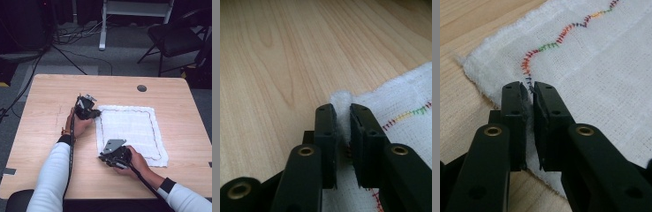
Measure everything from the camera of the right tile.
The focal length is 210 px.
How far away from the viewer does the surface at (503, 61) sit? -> 111mm from the camera.
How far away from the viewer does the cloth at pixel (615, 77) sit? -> 145mm from the camera.
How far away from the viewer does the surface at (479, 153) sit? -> 60mm from the camera.
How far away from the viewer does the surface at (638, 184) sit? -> 57mm from the camera.
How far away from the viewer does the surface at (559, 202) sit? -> 100mm from the camera.
